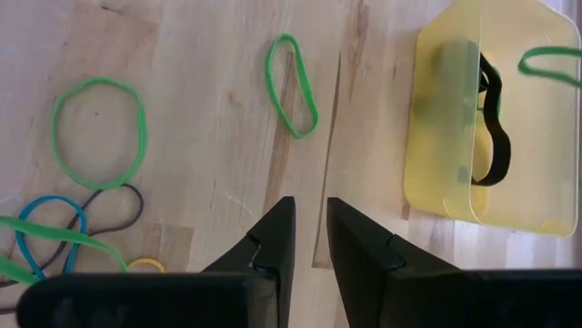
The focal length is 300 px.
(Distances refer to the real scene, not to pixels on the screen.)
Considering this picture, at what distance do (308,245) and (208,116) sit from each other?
0.12 metres

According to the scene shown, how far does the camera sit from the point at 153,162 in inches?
7.11

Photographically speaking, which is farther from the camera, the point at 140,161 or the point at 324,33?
the point at 324,33

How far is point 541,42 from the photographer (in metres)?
0.27

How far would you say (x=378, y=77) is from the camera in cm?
25.1

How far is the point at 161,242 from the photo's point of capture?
0.18 meters

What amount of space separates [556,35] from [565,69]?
0.103 ft

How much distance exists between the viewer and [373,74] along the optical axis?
249 mm

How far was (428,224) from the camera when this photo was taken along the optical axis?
261 millimetres

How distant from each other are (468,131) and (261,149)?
0.14 m

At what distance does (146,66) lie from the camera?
0.599 feet

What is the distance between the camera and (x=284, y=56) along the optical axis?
0.718 feet

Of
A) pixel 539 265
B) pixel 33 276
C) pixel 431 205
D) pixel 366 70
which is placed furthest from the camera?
pixel 539 265

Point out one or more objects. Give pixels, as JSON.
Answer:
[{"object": "black rubber band", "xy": [496, 137]}, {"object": "green oval band", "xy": [291, 84]}]

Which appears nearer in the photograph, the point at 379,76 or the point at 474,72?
the point at 474,72

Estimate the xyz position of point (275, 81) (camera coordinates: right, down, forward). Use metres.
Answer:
(-0.010, -0.058, 0.215)

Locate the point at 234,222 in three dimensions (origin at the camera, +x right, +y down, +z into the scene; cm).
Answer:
(-3.7, 4.0, 19.7)

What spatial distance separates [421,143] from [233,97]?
0.501 feet
